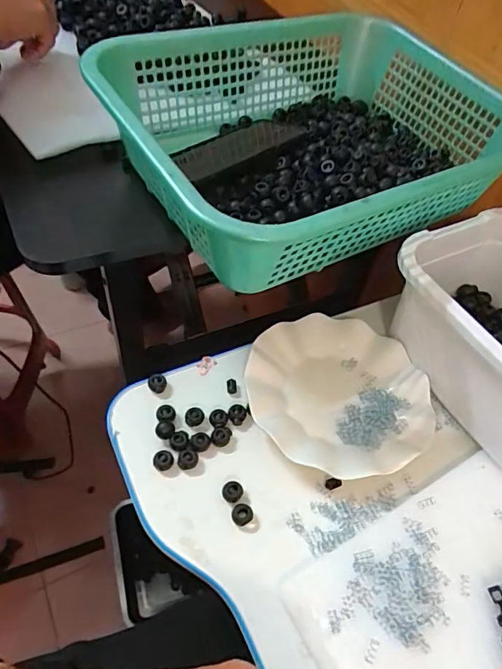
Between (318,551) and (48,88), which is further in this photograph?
(48,88)

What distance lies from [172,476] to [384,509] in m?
0.192

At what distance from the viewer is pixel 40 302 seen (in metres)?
1.332

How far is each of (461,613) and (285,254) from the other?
31.4 cm

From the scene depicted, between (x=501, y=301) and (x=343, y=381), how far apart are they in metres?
0.231

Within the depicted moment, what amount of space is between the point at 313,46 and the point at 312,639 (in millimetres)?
612

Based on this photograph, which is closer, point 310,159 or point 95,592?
point 310,159

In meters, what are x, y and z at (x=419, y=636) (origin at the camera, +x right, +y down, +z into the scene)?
(0.128, 0.229, 0.338)

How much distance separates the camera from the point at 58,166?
0.493 m

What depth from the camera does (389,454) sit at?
0.419m

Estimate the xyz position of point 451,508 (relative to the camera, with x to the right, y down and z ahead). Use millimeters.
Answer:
(180, 157, 404)

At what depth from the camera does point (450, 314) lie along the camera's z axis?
38.6cm

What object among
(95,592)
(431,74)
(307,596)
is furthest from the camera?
(95,592)

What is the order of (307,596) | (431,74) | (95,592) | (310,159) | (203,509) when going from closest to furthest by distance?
(307,596)
(203,509)
(310,159)
(431,74)
(95,592)

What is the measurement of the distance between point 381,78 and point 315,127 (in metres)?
0.128

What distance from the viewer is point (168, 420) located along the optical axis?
1.400ft

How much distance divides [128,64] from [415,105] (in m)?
0.335

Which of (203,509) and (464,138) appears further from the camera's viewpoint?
(464,138)

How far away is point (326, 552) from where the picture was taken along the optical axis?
1.238ft

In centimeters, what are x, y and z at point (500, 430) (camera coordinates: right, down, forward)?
(22.4, 8.7, 40.8)

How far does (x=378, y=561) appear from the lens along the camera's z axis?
0.368m

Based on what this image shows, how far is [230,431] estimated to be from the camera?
0.433 meters

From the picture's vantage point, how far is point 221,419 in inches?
17.05
